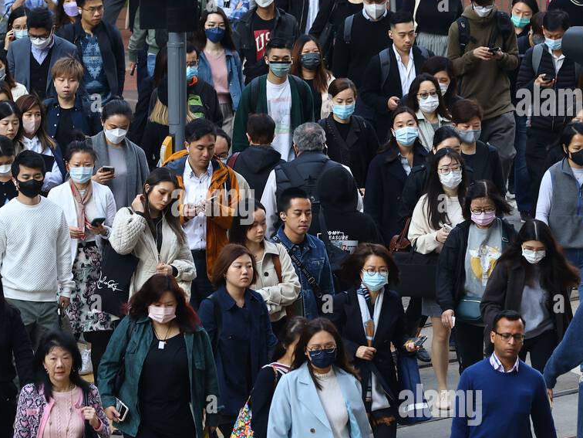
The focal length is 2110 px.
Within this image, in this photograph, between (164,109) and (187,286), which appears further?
(164,109)

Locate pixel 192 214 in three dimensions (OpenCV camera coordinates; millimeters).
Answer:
(-642, -30, 13635)

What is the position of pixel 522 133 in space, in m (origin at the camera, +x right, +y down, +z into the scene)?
(1.94, -0.72, 17.76)

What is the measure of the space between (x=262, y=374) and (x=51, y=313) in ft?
8.13

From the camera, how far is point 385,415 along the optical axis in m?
12.0

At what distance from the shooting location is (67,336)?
36.1ft

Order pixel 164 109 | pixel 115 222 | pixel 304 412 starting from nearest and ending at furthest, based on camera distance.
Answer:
pixel 304 412, pixel 115 222, pixel 164 109

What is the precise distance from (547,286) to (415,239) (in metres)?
1.26

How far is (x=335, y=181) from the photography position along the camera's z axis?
43.8 feet

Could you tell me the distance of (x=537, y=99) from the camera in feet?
56.5

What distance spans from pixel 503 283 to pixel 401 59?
172 inches

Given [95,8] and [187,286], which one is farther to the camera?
[95,8]

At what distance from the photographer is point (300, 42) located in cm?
1656

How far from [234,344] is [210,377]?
0.43 metres

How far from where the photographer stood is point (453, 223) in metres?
13.9

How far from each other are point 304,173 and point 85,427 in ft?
11.3

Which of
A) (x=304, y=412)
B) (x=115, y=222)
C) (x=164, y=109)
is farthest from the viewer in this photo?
(x=164, y=109)

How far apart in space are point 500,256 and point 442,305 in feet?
1.61

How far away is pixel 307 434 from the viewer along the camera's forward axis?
423 inches

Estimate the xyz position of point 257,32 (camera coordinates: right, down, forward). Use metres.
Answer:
(-0.29, -1.58, 17.91)

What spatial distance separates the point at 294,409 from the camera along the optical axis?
10.8 m

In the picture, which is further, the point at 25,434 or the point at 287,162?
the point at 287,162

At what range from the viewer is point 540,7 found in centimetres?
2352
